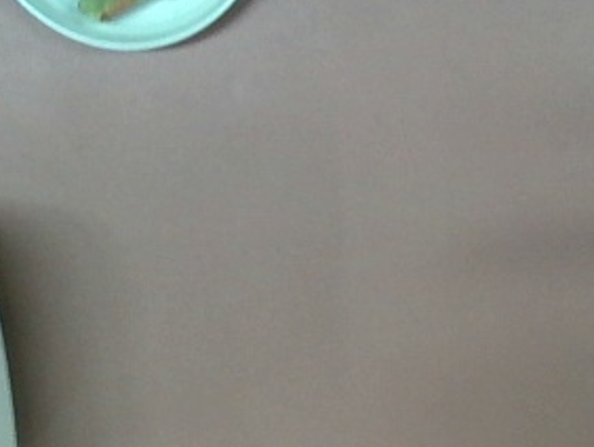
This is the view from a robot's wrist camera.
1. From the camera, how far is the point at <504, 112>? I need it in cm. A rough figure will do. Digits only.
58
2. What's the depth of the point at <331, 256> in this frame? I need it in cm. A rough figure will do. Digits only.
62
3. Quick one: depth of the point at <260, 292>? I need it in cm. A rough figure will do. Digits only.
63
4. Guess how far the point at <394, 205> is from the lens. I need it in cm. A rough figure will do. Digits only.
61
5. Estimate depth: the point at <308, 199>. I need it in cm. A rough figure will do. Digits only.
61
